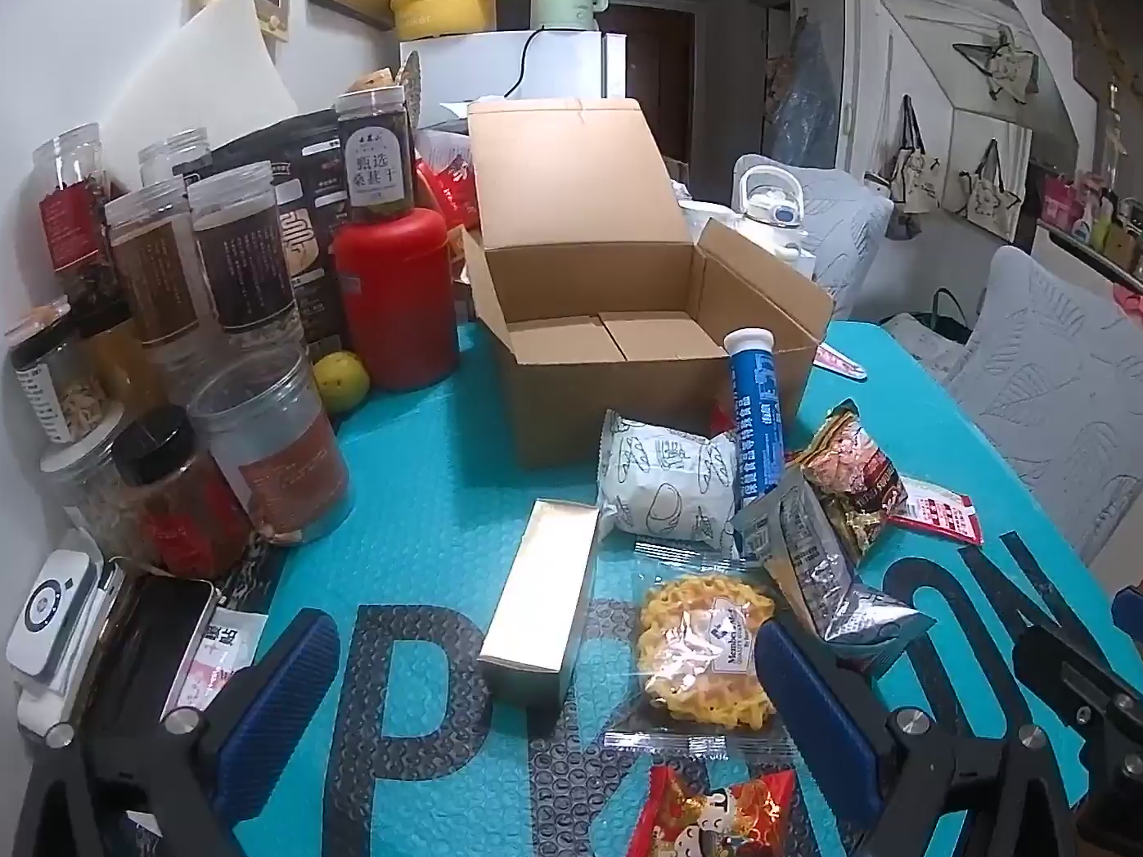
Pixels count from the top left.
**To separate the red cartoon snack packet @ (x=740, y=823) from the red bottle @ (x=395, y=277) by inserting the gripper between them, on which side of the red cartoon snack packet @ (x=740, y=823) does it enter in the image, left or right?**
Left.

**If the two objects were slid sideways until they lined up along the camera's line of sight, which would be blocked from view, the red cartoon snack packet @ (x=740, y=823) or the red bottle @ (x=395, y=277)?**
The red bottle.

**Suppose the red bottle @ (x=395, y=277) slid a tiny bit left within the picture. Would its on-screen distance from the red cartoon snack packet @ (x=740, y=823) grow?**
Yes.

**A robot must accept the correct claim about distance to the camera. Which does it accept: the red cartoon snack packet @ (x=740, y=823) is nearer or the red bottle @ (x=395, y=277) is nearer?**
The red cartoon snack packet is nearer.

